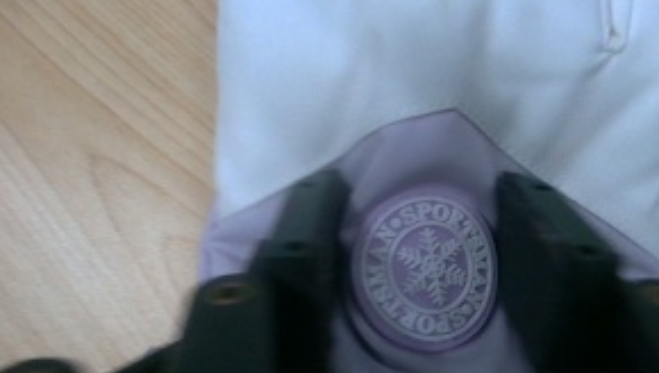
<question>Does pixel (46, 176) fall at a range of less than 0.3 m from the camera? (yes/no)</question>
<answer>yes</answer>
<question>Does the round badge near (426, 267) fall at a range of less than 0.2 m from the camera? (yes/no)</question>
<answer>yes</answer>
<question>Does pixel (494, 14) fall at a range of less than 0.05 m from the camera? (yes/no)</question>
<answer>no</answer>
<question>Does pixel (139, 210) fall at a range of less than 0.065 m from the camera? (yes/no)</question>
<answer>no</answer>
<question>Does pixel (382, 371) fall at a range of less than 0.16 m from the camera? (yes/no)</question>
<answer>yes</answer>
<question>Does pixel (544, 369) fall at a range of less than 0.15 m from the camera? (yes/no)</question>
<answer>yes</answer>
